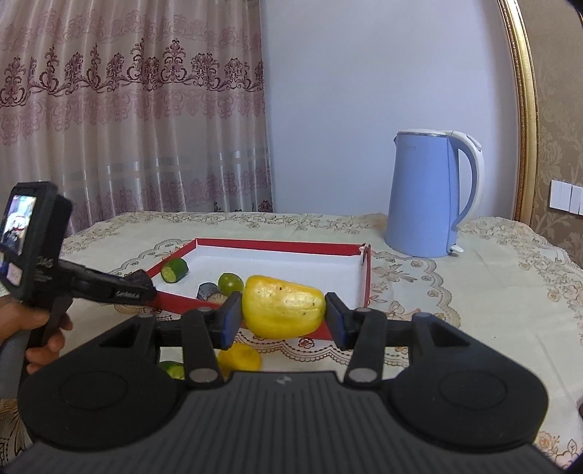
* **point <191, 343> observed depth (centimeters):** 7
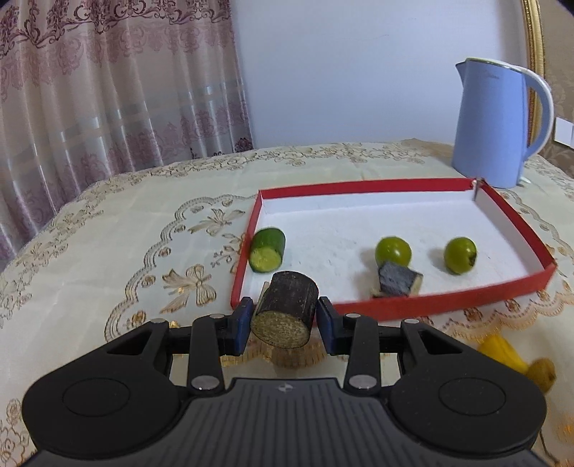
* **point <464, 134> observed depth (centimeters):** 38
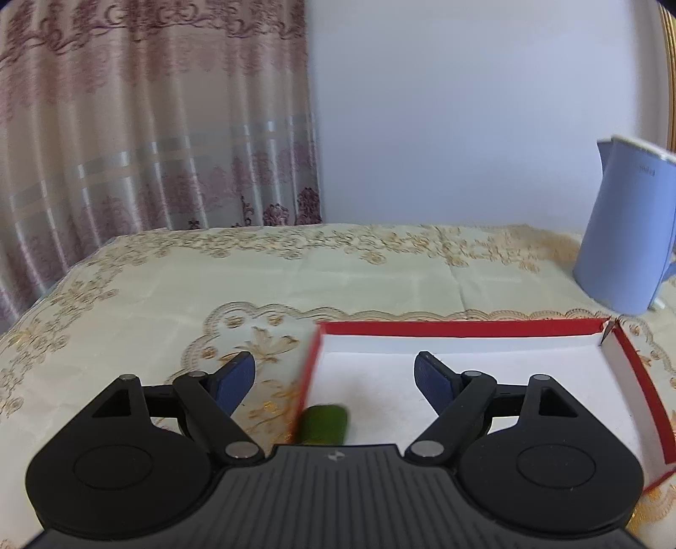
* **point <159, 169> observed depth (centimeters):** 76
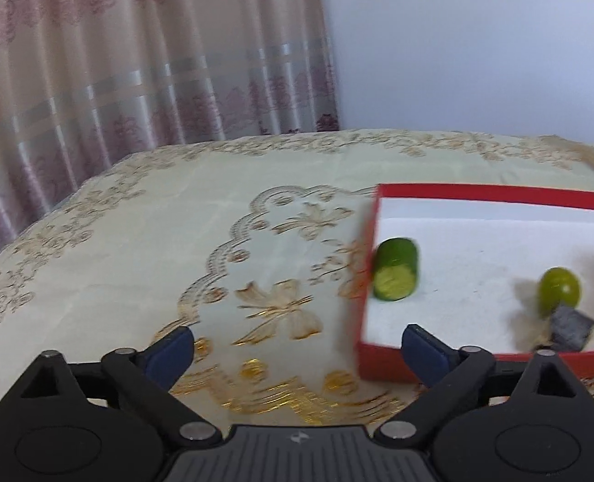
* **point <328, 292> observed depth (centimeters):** 24
